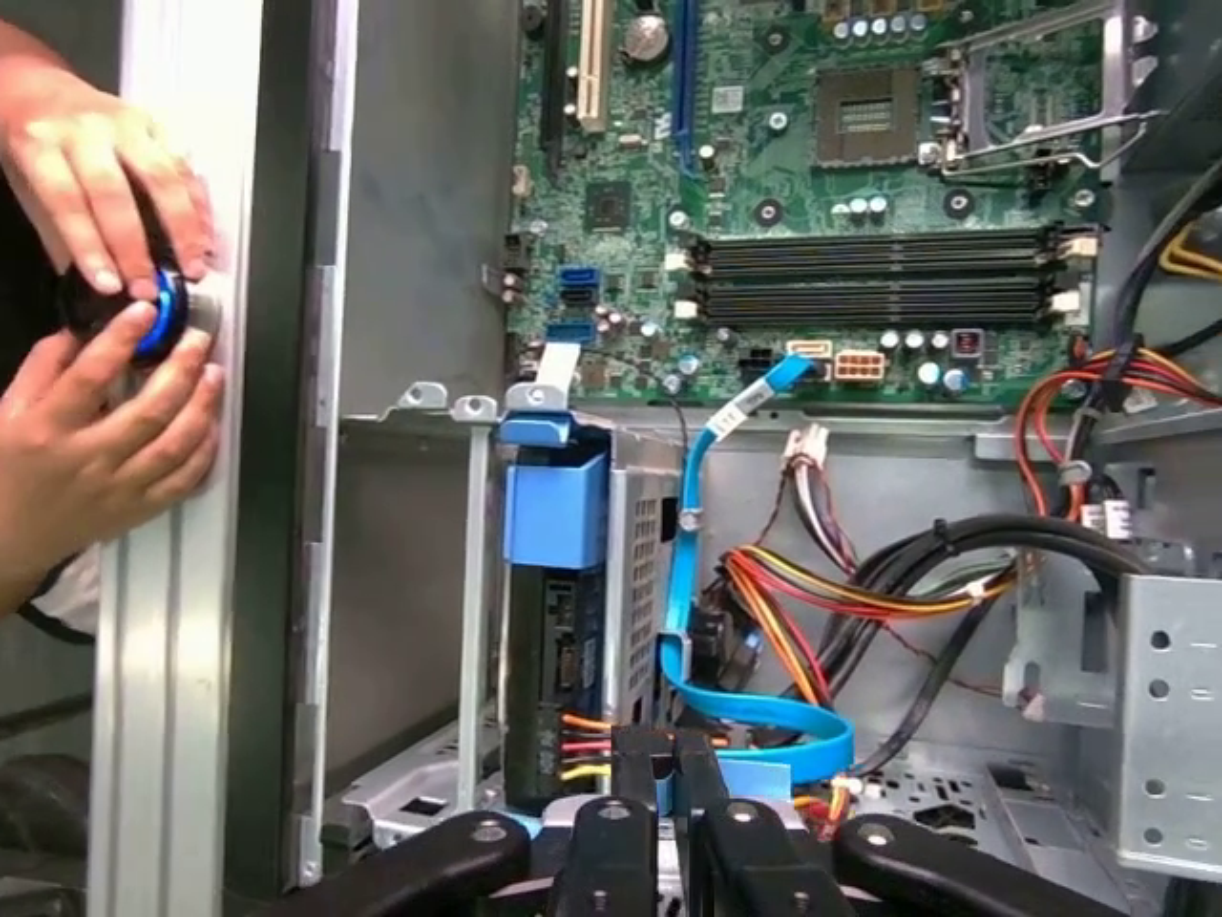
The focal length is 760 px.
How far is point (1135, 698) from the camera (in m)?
0.154
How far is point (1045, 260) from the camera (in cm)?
28.2
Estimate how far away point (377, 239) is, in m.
0.263
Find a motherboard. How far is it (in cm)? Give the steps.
Location: (854, 186)
Opposite edges: (514, 206), (1104, 206)
Size in the image = 1104 - 514 = 590 px
Actual size ≈ 24.2 cm
Depth = focal length × actual size / size in the image = 760 × 24.2 / 590 = 31.2 cm
